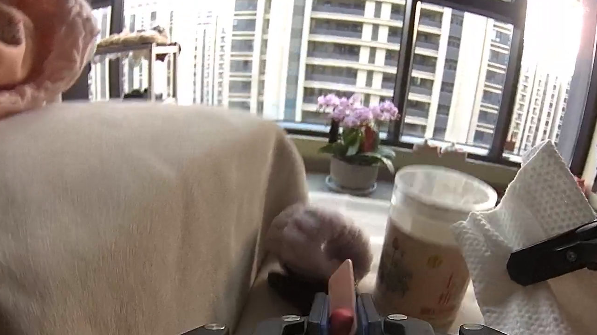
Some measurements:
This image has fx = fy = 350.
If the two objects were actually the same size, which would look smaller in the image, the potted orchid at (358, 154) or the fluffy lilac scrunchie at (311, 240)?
the potted orchid

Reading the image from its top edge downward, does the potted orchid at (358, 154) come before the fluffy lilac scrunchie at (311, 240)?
yes

